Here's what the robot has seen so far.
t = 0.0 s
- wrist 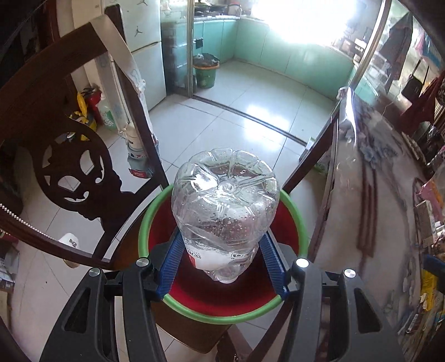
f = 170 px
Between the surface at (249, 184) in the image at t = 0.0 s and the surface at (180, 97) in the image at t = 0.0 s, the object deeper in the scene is the surface at (180, 97) in the image at t = 0.0 s.
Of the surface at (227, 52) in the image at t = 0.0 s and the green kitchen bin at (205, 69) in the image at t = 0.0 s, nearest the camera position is the green kitchen bin at (205, 69) in the image at t = 0.0 s.
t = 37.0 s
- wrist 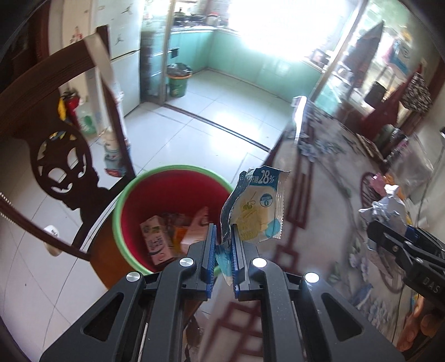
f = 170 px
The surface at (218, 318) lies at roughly 0.17 m from the camera.
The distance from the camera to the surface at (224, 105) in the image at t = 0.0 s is 1.46 m.
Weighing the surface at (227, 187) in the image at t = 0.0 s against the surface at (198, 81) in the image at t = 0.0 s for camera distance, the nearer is the surface at (227, 187) in the image at t = 0.0 s.
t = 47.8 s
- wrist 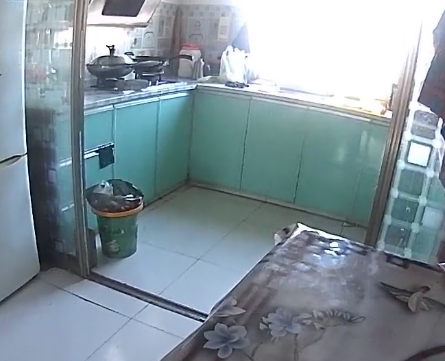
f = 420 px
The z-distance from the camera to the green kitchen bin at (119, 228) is 2.09 m.
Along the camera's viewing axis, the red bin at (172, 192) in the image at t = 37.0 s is 0.40 m out.
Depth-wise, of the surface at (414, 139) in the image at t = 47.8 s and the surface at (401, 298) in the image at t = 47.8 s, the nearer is the surface at (401, 298) in the image at t = 47.8 s.
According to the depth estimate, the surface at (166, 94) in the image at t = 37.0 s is 1.52 m from the camera.
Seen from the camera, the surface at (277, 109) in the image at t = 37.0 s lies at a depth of 2.03 m.
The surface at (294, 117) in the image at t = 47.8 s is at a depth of 2.77 m.
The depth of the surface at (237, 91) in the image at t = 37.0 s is 2.04 m.
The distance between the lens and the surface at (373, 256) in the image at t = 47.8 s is 0.76 m.
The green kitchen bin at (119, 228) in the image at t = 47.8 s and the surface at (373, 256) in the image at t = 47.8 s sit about 1.57 m from each other.
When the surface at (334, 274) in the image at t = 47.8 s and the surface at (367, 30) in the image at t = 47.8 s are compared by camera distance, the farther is the surface at (367, 30) in the image at t = 47.8 s.
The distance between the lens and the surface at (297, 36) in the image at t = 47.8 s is 3.09 m.
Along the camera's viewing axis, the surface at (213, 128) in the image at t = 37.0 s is 1.48 m out.
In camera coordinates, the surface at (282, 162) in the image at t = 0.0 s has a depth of 1.18 m.
